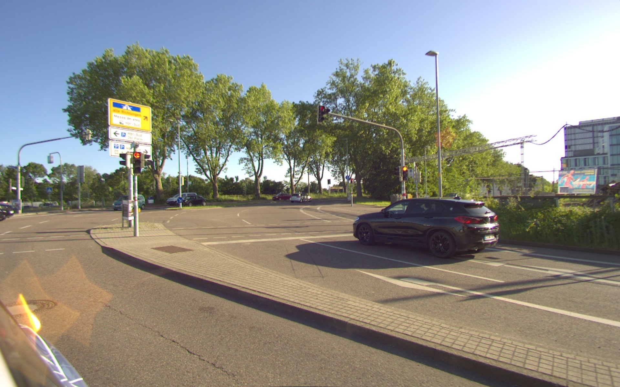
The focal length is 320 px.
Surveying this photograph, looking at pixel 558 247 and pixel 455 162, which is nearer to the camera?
pixel 558 247

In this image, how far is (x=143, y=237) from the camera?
11.9m

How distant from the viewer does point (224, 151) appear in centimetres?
5931

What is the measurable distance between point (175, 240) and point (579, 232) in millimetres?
12540

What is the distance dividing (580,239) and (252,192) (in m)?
66.7

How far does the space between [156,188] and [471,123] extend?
213ft

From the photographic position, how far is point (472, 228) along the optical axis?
773 centimetres

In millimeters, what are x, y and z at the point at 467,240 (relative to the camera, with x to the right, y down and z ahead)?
(3891, 1130, 7733)

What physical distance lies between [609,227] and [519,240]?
2.19m

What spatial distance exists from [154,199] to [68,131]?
14.5 m

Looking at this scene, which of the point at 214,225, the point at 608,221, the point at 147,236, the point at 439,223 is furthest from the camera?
the point at 214,225

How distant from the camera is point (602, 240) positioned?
913cm

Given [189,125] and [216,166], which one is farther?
[189,125]

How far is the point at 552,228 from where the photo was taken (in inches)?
406

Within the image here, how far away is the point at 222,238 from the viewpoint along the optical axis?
38.6 ft

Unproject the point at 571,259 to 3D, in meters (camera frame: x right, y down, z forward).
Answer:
(6.36, 1.55, 7.71)

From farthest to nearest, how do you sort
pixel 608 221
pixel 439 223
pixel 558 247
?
1. pixel 558 247
2. pixel 608 221
3. pixel 439 223

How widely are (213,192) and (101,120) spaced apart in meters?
27.8

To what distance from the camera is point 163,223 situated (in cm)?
1788

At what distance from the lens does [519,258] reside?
7.97 meters

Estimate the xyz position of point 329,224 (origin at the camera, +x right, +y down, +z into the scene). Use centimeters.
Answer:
(131, 171, 1741)

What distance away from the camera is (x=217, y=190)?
5919 cm

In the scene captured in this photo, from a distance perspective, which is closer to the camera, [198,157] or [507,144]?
[507,144]
